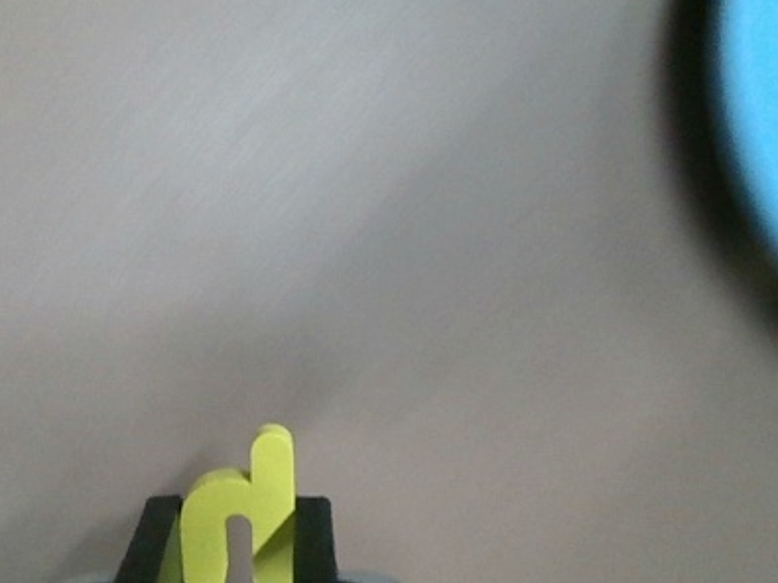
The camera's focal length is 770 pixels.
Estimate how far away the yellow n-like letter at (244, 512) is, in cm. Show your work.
Actual span: about 2.3 cm
Opposite edges: (182, 512), (292, 512)
Span in pixels = 292 - 182 = 110 px
Depth = focal length * actual span / span in pixels = 770 * 2.3 / 110 = 16.1 cm
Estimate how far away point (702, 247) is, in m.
0.239
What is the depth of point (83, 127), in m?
0.207
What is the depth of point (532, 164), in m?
0.230
